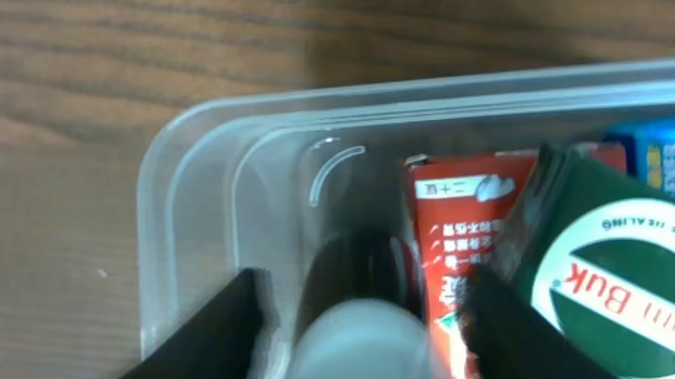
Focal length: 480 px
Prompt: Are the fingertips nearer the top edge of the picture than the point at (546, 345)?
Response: Yes.

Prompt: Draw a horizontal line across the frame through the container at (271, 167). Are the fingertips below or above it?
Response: Below.

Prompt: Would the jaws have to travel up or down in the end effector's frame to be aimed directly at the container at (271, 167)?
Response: Down.

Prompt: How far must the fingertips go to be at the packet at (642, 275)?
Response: 78mm.

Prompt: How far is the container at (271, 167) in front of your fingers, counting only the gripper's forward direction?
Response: 94mm.

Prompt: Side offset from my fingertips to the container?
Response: Left by 34mm.

